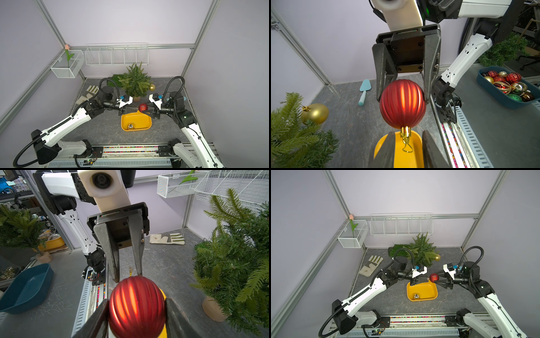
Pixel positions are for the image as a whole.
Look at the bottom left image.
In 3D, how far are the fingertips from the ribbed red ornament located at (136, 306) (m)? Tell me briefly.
About 0.027 m from the ribbed red ornament located at (136, 306).
